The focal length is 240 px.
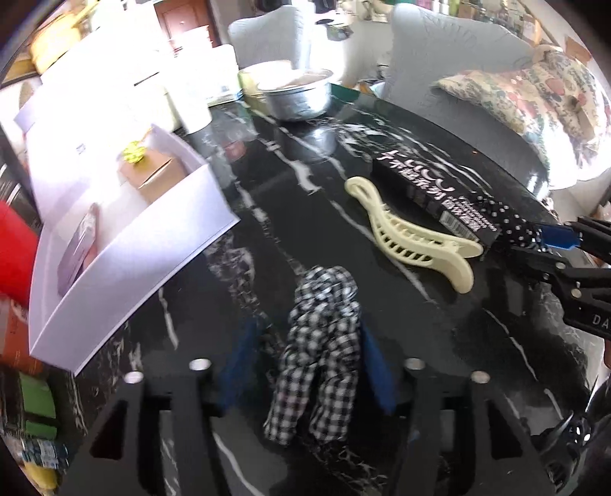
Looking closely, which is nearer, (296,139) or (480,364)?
(480,364)

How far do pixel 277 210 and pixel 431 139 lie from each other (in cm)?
19.8

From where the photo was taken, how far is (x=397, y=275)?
13.8 centimetres

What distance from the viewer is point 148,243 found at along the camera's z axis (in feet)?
0.422

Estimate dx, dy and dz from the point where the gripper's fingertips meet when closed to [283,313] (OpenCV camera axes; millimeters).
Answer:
(-12, -3, 5)

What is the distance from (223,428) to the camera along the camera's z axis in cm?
10.1

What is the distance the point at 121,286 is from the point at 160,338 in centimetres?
4.7

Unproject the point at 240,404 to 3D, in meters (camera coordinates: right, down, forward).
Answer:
(-0.035, 0.081, 0.109)

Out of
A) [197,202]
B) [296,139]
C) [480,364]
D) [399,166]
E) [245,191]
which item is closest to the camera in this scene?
[480,364]

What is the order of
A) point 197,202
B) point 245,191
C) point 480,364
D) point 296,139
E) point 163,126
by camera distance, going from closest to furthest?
point 480,364 → point 197,202 → point 245,191 → point 296,139 → point 163,126

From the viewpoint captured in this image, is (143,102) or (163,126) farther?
(163,126)

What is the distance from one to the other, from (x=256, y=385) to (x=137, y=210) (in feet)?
0.722

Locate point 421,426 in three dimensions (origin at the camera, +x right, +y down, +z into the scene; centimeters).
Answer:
(3.3, 4.8, 4.8)

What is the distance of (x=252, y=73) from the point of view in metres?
0.310

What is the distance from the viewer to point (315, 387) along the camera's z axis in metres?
0.108

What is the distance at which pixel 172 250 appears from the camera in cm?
14.7

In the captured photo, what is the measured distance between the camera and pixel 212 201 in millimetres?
150

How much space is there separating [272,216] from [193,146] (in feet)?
0.640

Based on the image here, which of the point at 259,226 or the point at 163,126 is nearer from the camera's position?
the point at 259,226

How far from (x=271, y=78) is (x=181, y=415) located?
13.57 inches

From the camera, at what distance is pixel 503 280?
0.123m

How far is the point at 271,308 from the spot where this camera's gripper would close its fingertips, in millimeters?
21

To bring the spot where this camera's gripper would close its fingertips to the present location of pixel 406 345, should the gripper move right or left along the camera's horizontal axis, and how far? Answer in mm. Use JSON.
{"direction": "right", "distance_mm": 57}

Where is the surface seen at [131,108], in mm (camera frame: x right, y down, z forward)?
(-242, -211, 210)

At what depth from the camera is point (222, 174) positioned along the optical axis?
0.217 meters

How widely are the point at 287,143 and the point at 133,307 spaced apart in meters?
0.216

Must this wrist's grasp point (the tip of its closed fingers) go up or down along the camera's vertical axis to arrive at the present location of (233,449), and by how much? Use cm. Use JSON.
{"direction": "down", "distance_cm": 7.2}
